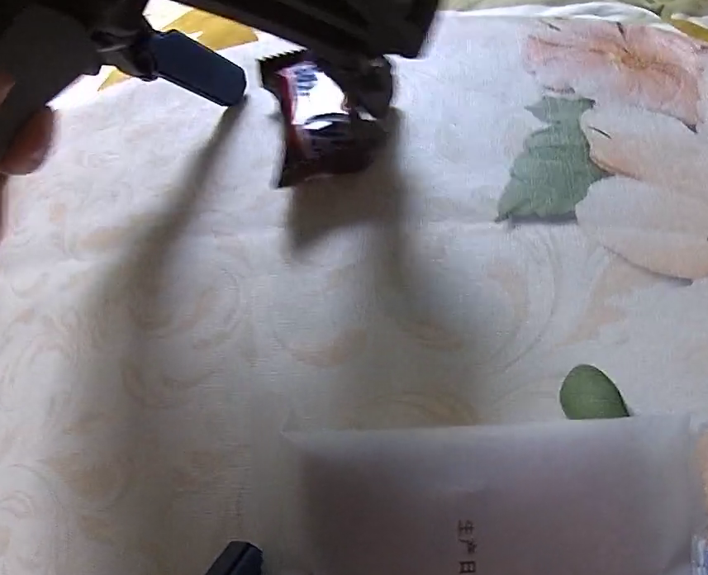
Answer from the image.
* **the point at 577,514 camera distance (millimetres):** 73
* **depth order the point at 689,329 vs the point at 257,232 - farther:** point at 257,232
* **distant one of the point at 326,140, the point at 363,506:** point at 326,140
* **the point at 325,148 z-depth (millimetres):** 161
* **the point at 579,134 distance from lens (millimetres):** 157
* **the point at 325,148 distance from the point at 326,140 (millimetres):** 3
